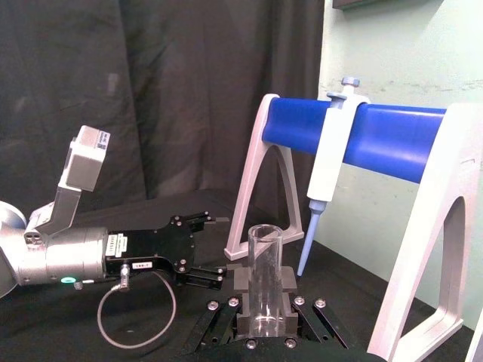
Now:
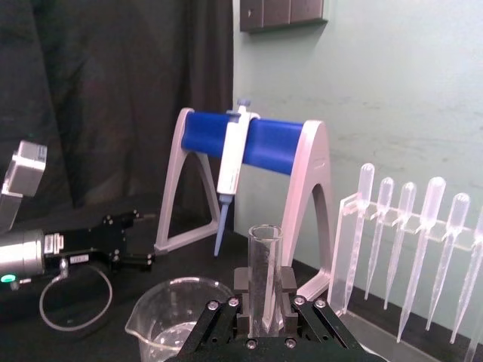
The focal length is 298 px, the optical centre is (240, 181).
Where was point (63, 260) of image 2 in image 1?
[125, 266]
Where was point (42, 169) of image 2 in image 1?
[100, 159]
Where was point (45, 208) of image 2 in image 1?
[121, 198]
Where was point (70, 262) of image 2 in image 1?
[132, 267]
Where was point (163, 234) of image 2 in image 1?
[235, 238]
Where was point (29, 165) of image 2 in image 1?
[85, 154]
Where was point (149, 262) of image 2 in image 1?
[220, 278]
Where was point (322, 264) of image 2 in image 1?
[443, 302]
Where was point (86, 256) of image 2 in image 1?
[149, 263]
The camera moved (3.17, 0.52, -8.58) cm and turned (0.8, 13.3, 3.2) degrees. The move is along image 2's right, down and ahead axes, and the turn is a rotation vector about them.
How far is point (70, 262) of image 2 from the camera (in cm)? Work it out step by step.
In image 1: (132, 267)
Lens distortion: small
Without the rotation = (132, 267) rotated by (-0.8, -13.3, -3.2) degrees = (50, 291)
Disparity in y = 291 - 262 = 29 px
Pixels from centre = 291 - 181 = 110 px
Depth = (focal length * move down - pixels from centre * move ahead) / disparity = (298 * 0.52 - 110 * (-8.58)) / 29 = (154.96 - (-943.8)) / 29 = 1098.76 / 29 = 37.9 cm
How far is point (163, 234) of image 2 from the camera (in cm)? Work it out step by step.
In image 1: (235, 238)
Lens distortion: small
Without the rotation = (235, 238) rotated by (-0.8, -13.3, -3.2) degrees = (168, 246)
Disparity in y = 246 - 234 = 12 px
Pixels from centre = 246 - 181 = 65 px
Depth = (focal length * move down - pixels from centre * move ahead) / disparity = (298 * 0.52 - 65 * (-8.58)) / 12 = (154.96 - (-557.7)) / 12 = 712.66 / 12 = 59.4 cm
